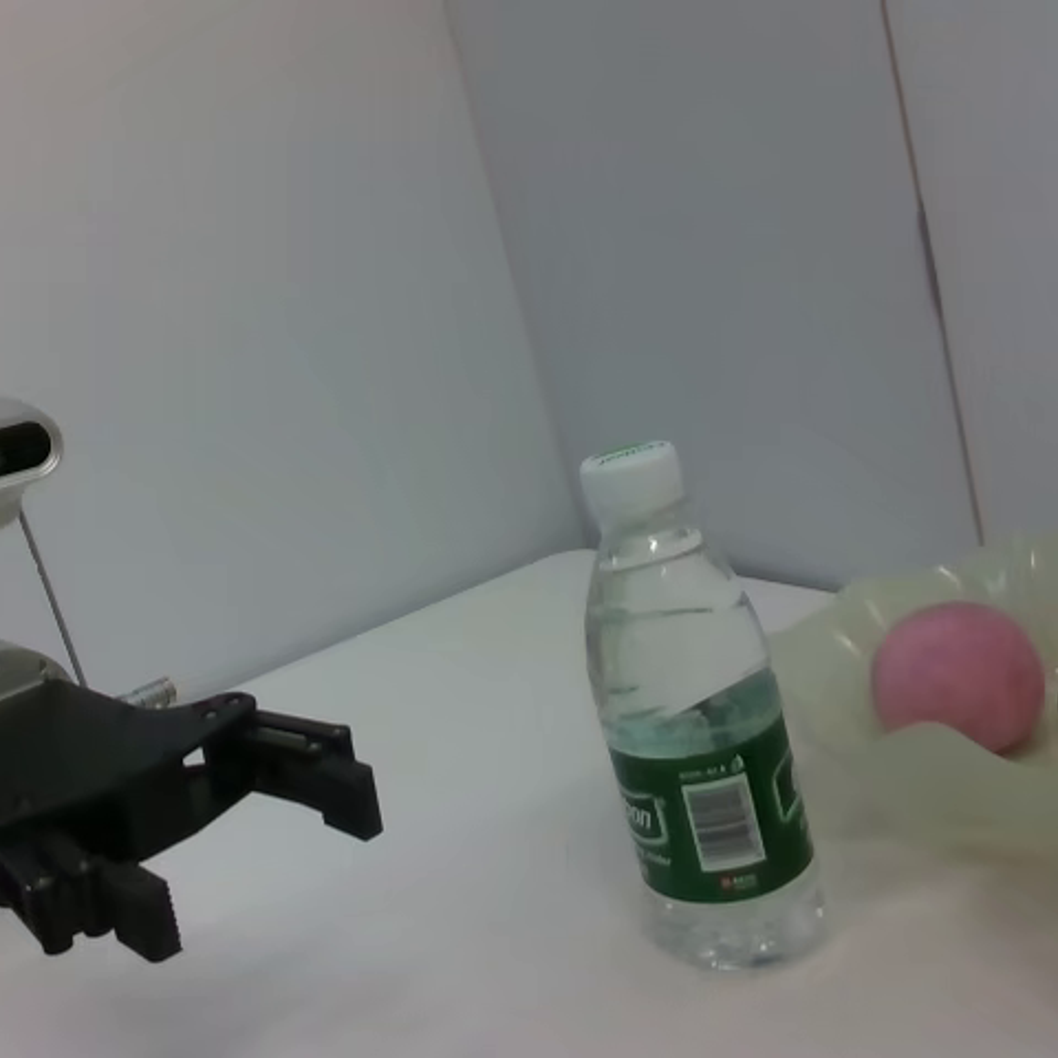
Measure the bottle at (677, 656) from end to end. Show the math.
Physical span ≈ 18.0 cm
Endpoints: (628, 447), (750, 966)
Apparent span = √((750 − 628)² + (966 − 447)²) = 533 px
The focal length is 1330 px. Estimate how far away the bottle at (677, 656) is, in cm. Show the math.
Depth = focal length × physical span / apparent span = 1330 × 18.0 / 533 = 44.9 cm
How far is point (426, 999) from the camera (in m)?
0.49
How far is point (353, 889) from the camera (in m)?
0.59
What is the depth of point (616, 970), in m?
0.47
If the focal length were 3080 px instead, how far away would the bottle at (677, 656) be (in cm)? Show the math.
Depth = focal length × physical span / apparent span = 3080 × 18.0 / 533 = 104.0 cm
